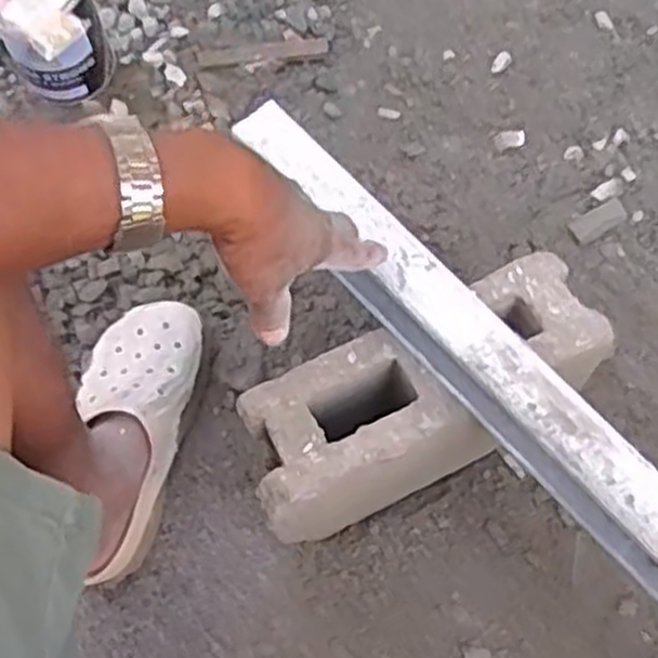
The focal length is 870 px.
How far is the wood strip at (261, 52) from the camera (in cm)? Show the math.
Edges: (194, 59), (329, 47)
Real size ≈ 15.5 cm
Size in pixels = √((329 - 194)² + (59 - 47)²) = 136 px
Depth = focal length × real size / size in pixels = 870 × 15.5 / 136 = 99.2 cm
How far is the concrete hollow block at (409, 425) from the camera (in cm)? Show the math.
Edges: (257, 494), (608, 321)
Real size ≈ 33.8 cm
Size in pixels = √((608 - 257)² + (494 - 321)²) = 391 px
Depth = focal length × real size / size in pixels = 870 × 33.8 / 391 = 75.2 cm
